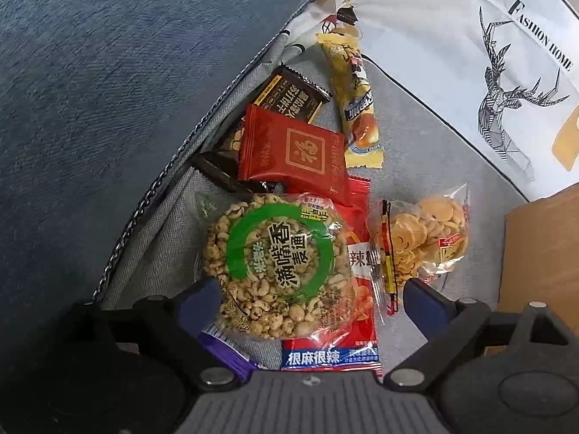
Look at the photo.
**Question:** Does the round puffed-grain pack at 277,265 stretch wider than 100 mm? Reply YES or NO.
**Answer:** NO

